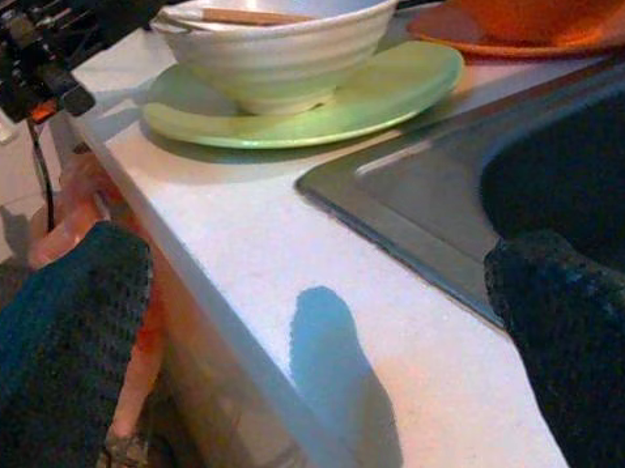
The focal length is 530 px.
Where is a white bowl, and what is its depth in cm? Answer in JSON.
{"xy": [284, 69], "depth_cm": 29.3}
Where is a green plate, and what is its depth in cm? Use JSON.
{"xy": [415, 73], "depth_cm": 35.5}
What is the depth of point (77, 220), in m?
0.49
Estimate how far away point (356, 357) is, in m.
0.16
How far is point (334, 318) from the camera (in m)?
0.18
